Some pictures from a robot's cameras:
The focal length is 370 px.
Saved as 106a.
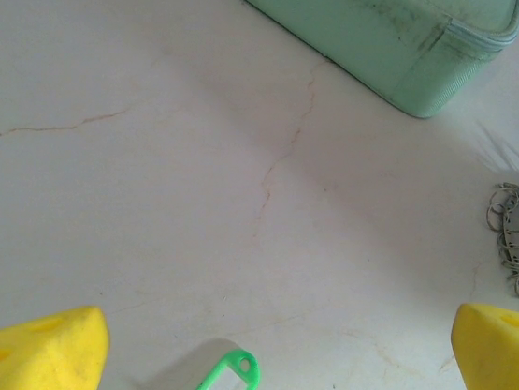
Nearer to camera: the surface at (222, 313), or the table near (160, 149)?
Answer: The surface at (222, 313) is the nearer one.
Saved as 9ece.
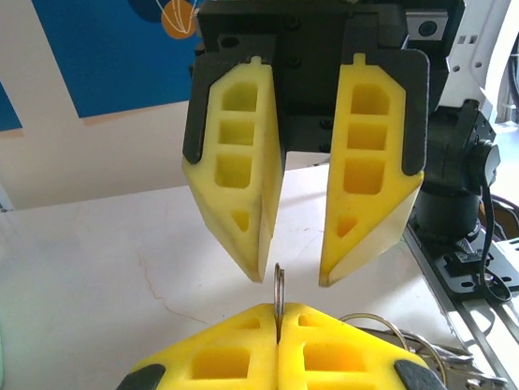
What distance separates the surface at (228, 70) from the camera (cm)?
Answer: Estimated at 11.8 cm.
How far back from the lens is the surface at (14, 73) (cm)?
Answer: 65.0 cm or so.
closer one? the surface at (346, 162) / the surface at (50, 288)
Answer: The surface at (346, 162) is closer to the camera.
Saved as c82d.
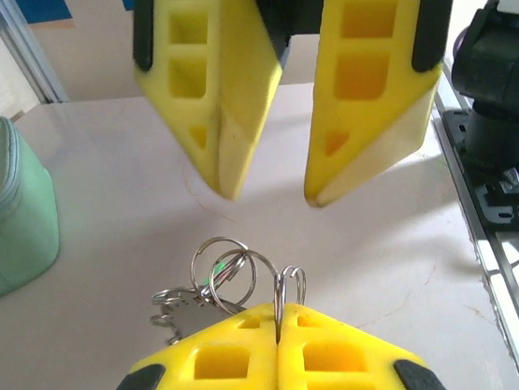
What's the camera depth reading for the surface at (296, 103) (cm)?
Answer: The depth is 55.2 cm.
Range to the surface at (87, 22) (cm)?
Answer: Estimated at 68.8 cm.
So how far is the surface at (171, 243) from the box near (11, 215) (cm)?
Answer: 14.2 cm or so.
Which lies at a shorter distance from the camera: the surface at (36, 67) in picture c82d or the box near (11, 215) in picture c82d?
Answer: That's the box near (11, 215) in picture c82d.
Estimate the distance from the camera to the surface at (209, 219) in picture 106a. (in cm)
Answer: Around 22.0 cm.
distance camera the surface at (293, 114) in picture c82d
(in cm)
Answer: About 52.9 cm.
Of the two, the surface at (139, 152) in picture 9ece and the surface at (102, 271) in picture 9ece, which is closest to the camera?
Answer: Closer: the surface at (102, 271) in picture 9ece
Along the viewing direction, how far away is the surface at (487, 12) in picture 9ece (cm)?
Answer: The surface at (487, 12) in picture 9ece sits about 30.8 cm away.
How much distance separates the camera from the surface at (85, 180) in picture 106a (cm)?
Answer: It's about 20.9 cm away.
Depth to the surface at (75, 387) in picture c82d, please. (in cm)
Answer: It's about 27.8 cm away.
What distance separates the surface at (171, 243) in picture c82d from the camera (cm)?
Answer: That's 37.5 cm.
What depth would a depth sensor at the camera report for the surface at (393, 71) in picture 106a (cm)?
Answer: Its depth is about 30.2 cm.
